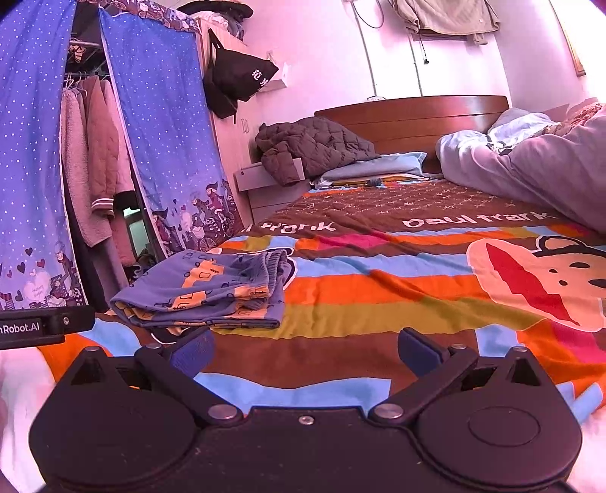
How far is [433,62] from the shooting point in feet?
5.169

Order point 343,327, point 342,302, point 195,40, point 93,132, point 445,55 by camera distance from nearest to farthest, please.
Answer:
1. point 343,327
2. point 342,302
3. point 93,132
4. point 195,40
5. point 445,55

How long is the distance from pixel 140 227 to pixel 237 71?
1.045 m

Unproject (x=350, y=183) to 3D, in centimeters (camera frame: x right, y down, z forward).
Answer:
(25.7, -45.4, 158.2)

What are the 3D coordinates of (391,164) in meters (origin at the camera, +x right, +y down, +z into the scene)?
(0.515, -0.580, 1.570)

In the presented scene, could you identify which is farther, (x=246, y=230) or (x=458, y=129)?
(x=458, y=129)

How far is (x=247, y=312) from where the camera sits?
0.324 m

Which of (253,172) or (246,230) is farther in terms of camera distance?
(253,172)

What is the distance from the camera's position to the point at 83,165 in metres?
0.688

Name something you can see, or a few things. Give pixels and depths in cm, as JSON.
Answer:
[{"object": "striped bedspread", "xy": [379, 288], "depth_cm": 36.1}]

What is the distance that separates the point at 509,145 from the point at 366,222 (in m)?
1.037

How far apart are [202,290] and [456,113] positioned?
6.759 ft

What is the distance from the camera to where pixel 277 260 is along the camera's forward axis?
36.9cm

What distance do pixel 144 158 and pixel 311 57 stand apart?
165.2 cm

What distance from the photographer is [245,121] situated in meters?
1.814

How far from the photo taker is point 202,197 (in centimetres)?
120.6

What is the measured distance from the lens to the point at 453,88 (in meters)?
1.612

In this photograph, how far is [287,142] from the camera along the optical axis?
1586mm
